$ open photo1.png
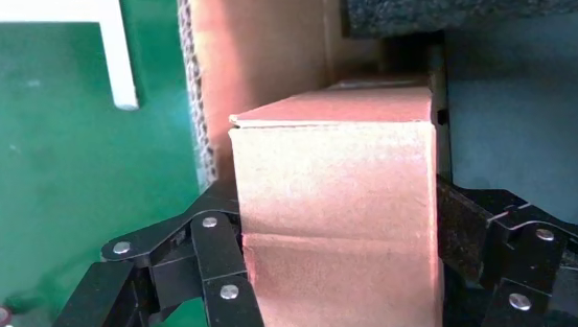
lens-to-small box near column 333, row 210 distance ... 12.4 cm
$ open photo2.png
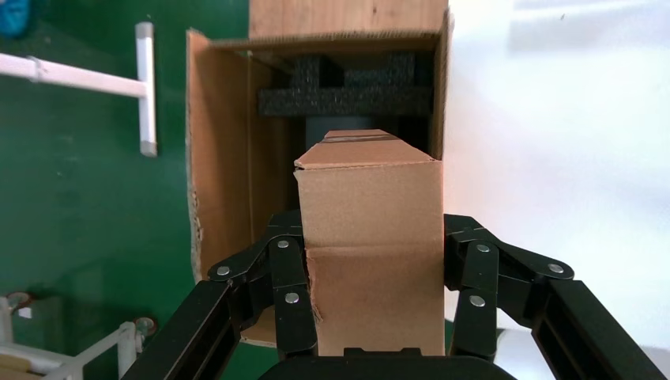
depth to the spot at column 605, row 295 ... 46.9 cm
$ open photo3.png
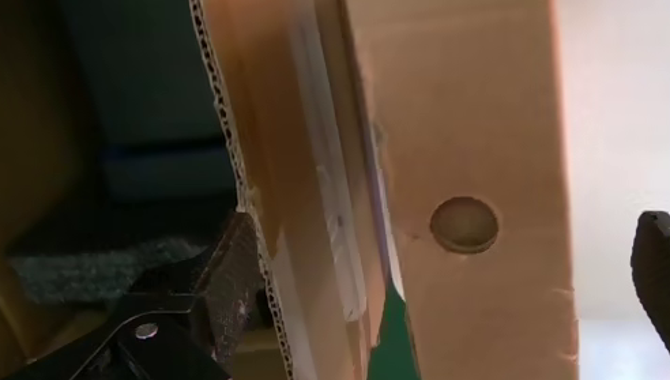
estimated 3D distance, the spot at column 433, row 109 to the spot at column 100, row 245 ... 28.3 cm
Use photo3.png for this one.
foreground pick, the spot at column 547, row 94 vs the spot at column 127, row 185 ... the spot at column 547, row 94
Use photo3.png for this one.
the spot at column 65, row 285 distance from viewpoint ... 37.5 cm
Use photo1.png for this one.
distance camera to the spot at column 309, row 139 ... 12.1 cm
